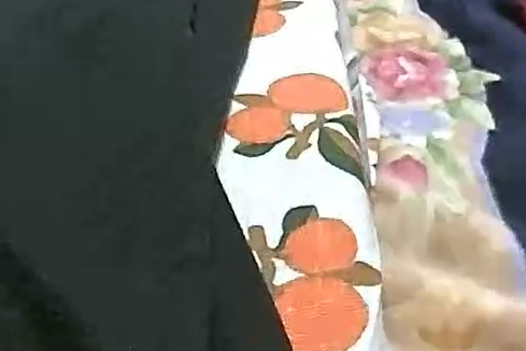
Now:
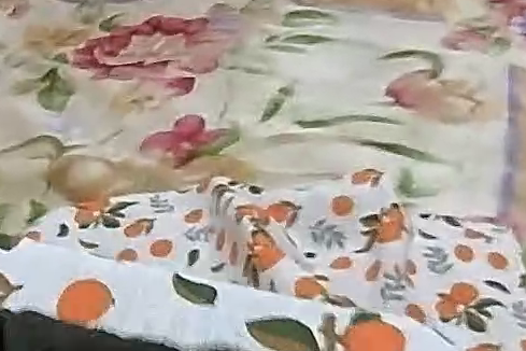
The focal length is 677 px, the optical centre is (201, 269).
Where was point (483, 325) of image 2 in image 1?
hidden
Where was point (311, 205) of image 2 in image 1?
out of view
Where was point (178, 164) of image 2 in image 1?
out of view
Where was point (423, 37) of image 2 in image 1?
out of view
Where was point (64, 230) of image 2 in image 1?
out of view
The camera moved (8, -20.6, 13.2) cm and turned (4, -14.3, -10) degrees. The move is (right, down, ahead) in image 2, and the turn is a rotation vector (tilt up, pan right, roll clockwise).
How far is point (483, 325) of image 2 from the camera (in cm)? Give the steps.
In image 1: hidden, so can't triangulate
Depth by eye ≈ 53.8 cm
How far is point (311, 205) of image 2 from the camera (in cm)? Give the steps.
In image 1: out of view, so can't triangulate
Depth by eye ≈ 62.9 cm
